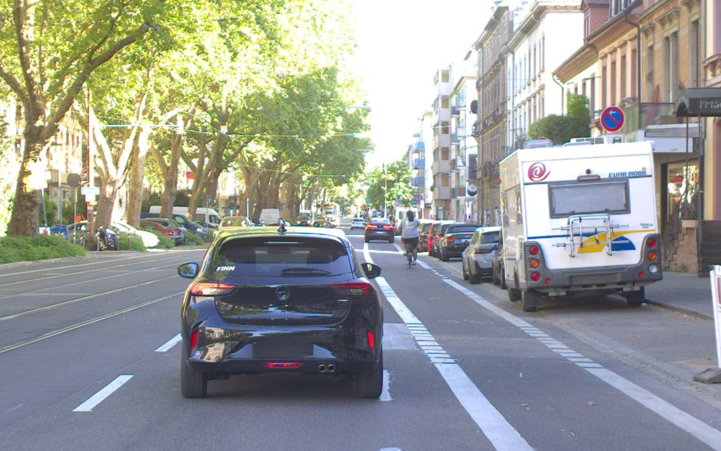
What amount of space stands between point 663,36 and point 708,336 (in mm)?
34398

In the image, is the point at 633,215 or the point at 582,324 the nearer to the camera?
the point at 582,324

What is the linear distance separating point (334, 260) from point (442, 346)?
7.56m

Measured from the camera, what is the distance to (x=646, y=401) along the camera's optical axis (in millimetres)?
14719

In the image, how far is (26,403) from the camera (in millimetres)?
13766

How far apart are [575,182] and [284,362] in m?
15.6

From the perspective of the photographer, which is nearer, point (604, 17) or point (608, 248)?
point (608, 248)

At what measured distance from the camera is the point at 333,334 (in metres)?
13.3

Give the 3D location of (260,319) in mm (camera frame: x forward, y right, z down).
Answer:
(13299, -784, 739)

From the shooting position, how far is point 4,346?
19.7m

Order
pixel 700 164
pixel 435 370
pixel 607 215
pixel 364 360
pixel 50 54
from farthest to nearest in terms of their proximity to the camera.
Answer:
pixel 50 54 > pixel 700 164 > pixel 607 215 > pixel 435 370 > pixel 364 360

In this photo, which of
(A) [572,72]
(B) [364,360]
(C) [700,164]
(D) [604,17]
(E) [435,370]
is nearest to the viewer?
(B) [364,360]

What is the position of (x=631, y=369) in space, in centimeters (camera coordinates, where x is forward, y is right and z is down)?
(1829, 293, 154)

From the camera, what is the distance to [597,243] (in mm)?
27977

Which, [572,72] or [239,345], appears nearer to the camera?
[239,345]

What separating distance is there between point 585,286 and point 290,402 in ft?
49.4

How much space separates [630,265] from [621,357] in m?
8.35

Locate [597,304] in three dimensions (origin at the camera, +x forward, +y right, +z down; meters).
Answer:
(31.24, 4.38, 1.44)

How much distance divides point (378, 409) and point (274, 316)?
117cm

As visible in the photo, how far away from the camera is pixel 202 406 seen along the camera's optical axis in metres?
13.7

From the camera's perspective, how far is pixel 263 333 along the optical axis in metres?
13.2

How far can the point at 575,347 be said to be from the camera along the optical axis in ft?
70.2

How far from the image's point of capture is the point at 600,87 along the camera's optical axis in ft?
234
